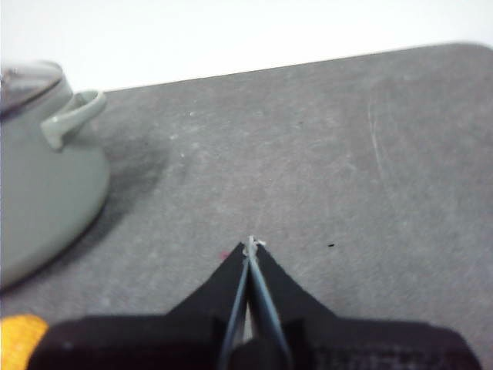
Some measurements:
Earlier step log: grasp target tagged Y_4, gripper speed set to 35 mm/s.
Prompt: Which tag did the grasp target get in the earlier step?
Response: The grasp target was tagged Y_4.

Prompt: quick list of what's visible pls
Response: Grey-green pot, yellow-orange object, dark gripper, grey surface

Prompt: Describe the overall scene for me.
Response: A wrist or gripper camera looks across a dark grey, slightly worn surface with a bright, pale background beyond it. A grey-green pot-like container with a side handle sits at the left edge, and a yellow-orange object peeks in at the lower left. Dark gripper parts with thin pointed tips come up from the bottom of the frame.

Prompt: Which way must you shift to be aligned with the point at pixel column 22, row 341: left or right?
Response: left

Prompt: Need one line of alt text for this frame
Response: Gripper view over a grey surface with a pot-like container partly visible on the left.

